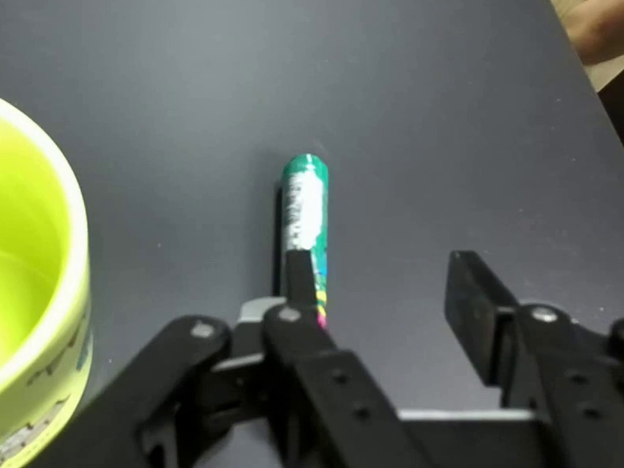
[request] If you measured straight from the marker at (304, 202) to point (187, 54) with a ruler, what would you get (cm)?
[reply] 10.0 cm or so.
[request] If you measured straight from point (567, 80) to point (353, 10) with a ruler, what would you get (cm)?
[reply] 13.5 cm or so.
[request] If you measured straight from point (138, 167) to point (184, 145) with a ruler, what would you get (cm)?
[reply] 2.3 cm or so.
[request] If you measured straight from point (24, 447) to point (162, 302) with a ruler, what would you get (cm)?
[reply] 7.0 cm or so.
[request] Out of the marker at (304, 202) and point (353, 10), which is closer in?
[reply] It looks like the marker at (304, 202) is nearer.
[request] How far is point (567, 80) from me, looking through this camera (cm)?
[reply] The camera is 35.0 cm from point (567, 80).
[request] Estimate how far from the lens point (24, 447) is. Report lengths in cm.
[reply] About 16.3 cm.
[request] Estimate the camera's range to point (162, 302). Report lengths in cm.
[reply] Approximately 21.8 cm.
